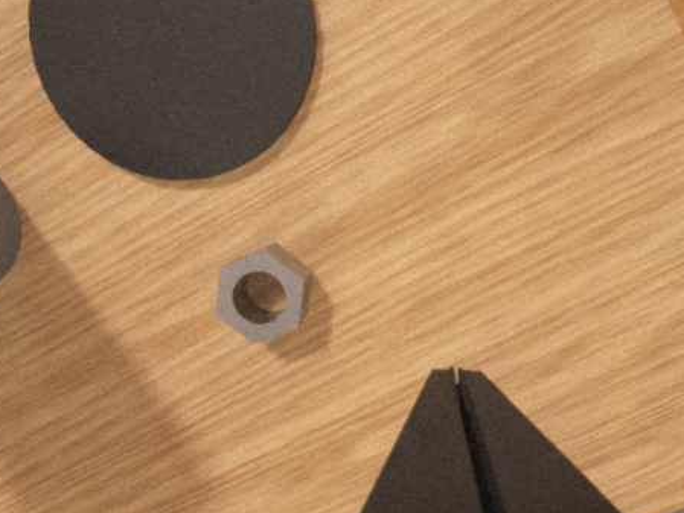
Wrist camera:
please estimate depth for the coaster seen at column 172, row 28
16.2 centimeters
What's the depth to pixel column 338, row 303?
17.5 centimeters
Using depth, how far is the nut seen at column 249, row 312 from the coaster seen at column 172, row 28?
8.8 centimeters
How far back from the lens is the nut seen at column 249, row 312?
17.2 centimeters
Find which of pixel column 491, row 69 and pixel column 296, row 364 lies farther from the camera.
Pixel column 296, row 364
